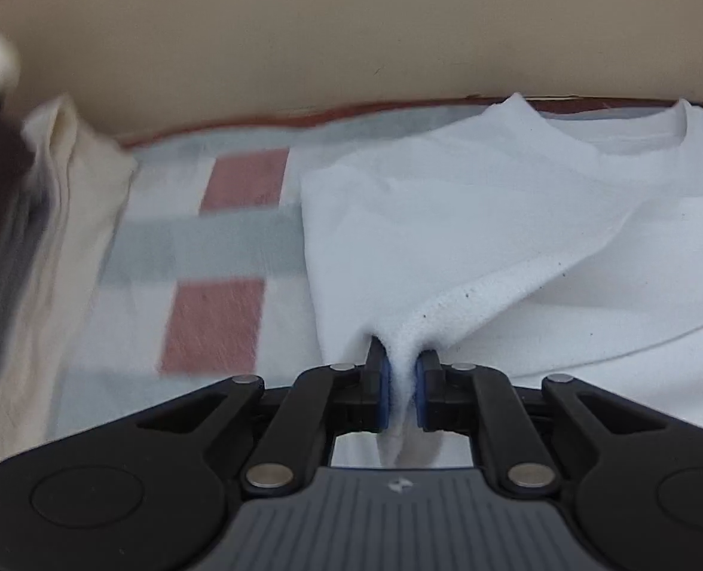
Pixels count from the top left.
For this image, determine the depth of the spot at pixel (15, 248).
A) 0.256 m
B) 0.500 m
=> A)
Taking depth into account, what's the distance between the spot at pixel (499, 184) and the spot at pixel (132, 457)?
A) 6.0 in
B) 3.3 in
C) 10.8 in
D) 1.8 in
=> C)
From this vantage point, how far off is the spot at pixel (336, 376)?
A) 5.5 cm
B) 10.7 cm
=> B)
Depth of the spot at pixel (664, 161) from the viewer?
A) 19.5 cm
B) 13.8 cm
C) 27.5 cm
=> C)
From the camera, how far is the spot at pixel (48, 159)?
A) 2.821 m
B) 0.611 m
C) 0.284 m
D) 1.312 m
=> C)
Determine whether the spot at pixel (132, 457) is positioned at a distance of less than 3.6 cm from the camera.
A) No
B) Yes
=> A)
